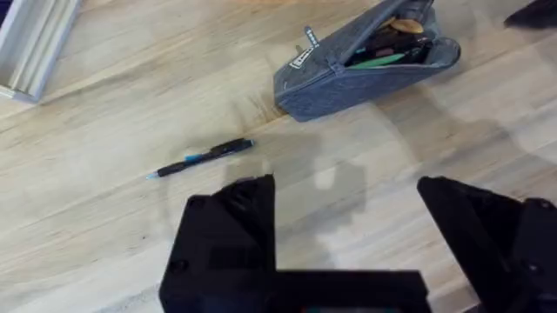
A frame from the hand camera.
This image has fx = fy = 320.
(1) Is the surface at [278, 57] less than 80cm out from the lens? Format: JSON
Solution: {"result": true}
(2) How far away from the viewer does the surface at [84, 55] sit in cm? Format: JSON
Solution: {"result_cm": 41.5}
(3) Estimate the camera's range to the surface at [178, 39]. (Unit: cm) Format: JSON
Solution: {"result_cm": 42.4}
